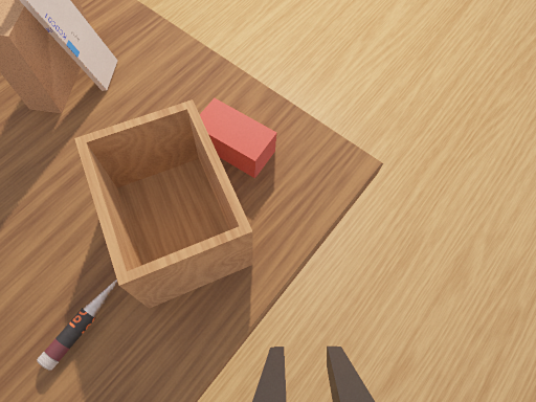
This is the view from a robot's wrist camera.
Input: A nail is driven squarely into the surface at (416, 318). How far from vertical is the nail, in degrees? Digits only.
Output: 0
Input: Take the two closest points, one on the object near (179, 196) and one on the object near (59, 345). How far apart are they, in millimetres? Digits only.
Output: 18
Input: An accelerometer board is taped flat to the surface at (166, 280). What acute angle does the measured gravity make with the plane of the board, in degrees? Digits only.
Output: 0
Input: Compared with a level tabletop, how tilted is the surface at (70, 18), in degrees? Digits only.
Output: 73
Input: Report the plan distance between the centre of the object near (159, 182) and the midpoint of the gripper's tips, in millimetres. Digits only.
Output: 174
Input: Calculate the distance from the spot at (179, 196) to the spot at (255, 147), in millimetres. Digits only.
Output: 96
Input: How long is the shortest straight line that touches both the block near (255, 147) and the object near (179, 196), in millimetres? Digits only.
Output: 6
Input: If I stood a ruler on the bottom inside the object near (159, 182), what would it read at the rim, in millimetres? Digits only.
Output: 89
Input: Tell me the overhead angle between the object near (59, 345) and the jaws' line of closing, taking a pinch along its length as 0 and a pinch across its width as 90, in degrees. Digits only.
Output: 55
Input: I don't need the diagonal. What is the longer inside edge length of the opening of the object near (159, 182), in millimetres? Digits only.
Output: 123
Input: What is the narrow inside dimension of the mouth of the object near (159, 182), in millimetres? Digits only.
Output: 91
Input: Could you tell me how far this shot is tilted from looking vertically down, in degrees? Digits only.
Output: 24
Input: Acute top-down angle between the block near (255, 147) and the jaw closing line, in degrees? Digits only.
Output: 33
